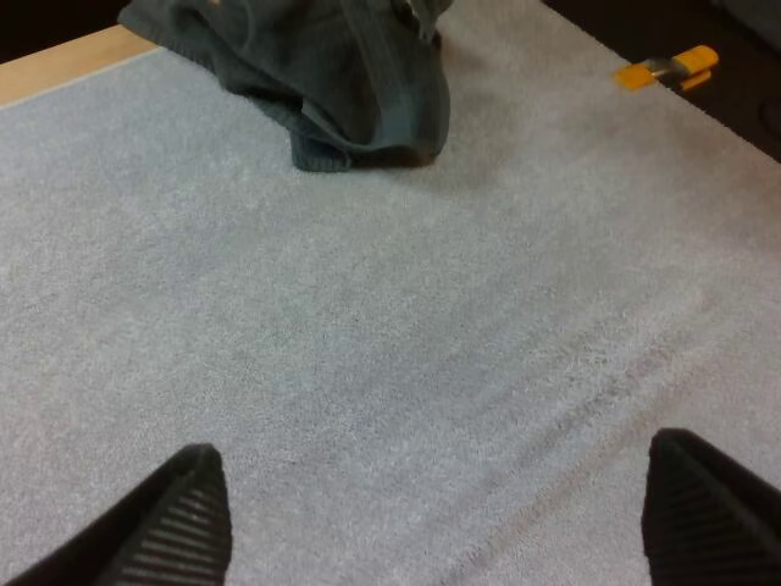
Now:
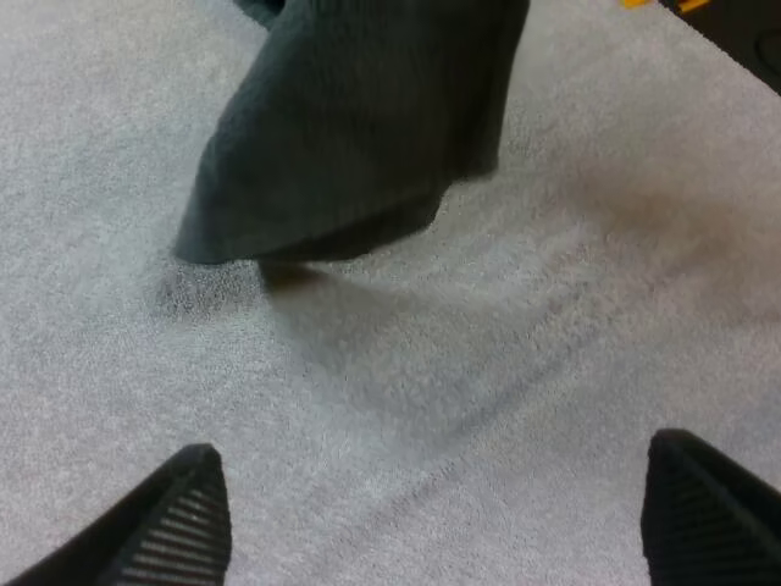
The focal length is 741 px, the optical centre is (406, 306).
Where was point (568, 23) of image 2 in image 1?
[572, 108]
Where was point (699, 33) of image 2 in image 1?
[701, 110]
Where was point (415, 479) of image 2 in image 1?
[443, 566]
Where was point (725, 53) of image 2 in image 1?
[728, 128]
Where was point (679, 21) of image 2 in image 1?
[680, 100]
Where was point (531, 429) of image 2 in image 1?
[557, 510]
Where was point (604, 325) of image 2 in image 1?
[625, 401]
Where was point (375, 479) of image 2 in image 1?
[402, 567]
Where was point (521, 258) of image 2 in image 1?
[538, 336]
